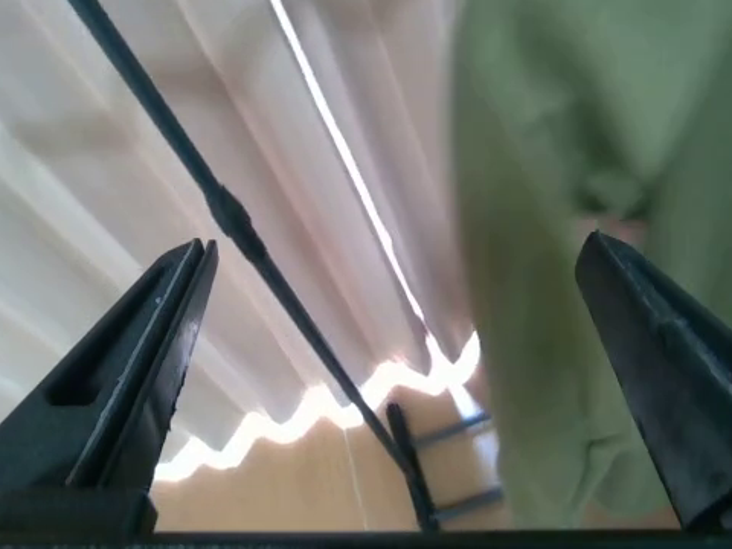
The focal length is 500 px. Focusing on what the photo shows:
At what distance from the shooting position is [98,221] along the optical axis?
0.70 metres

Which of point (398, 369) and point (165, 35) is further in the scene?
point (398, 369)

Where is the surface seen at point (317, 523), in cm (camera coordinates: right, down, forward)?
(-10.7, 54.9, 108.7)

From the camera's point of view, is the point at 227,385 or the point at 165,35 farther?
the point at 227,385

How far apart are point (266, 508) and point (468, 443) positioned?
0.49 m

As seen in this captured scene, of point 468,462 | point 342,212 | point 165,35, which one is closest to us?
point 165,35

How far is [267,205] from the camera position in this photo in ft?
2.47

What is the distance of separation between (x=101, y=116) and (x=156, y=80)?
0.261 ft

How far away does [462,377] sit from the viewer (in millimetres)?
1185

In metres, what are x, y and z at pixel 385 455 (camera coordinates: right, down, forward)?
(0.041, 0.410, 1.126)

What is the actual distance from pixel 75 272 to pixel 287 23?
480 millimetres

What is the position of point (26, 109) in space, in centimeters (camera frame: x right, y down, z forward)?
(-40.0, -19.5, 57.3)

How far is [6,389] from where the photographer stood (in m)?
0.89

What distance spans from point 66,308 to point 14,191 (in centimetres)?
22.7

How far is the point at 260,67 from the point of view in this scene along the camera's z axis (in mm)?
598

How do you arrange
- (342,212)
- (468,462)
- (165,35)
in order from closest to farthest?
(165,35) < (342,212) < (468,462)

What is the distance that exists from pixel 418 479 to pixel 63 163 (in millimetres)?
881

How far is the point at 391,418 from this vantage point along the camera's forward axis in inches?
46.27

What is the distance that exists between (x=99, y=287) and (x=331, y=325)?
16.29 inches

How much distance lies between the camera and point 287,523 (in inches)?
43.67

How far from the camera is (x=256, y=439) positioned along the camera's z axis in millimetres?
1249

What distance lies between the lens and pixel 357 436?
118.1cm
